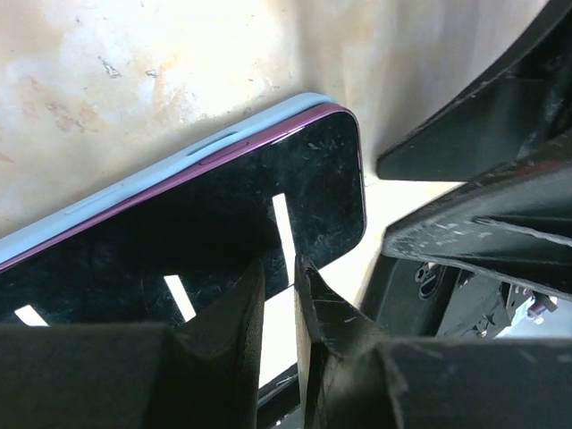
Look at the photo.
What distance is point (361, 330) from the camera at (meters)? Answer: 0.081
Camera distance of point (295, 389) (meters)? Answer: 0.242
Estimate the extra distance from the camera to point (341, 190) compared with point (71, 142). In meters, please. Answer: 0.044
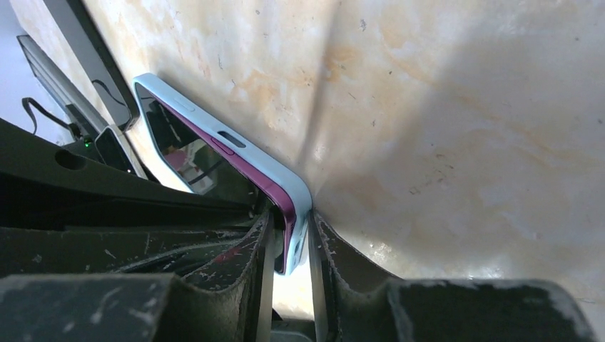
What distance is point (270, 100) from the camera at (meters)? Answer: 0.136
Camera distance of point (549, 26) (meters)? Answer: 0.063
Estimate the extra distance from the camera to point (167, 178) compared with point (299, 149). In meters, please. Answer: 0.157
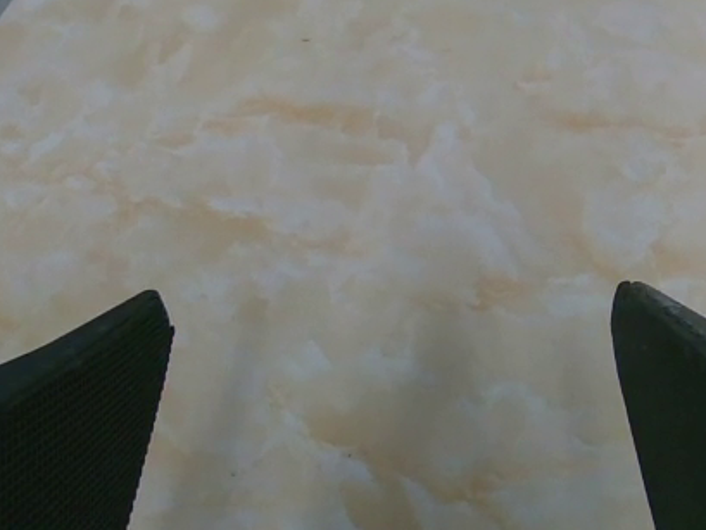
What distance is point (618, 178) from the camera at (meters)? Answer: 0.241
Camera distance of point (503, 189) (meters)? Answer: 0.245
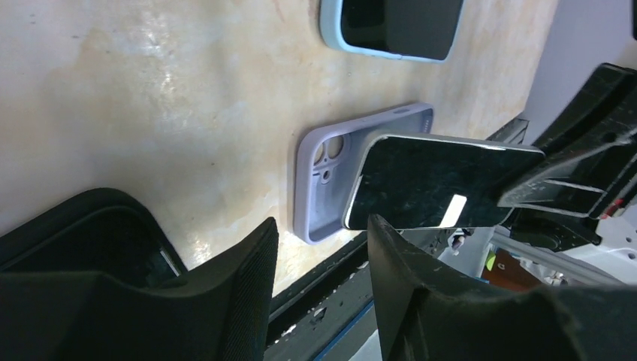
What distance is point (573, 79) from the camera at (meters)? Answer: 0.609
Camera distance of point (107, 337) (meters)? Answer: 0.038
